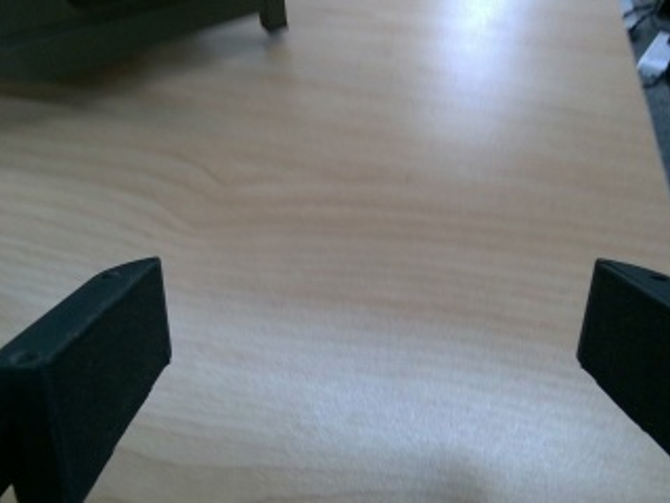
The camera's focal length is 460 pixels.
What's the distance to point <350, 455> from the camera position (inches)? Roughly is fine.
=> 5in.
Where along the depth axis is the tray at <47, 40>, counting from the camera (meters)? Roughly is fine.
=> 0.18m.
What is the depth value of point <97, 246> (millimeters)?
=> 179mm.
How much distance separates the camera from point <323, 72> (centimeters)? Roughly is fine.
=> 25cm.
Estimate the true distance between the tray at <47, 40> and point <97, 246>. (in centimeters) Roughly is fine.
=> 8cm.
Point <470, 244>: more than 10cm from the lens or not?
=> Yes.
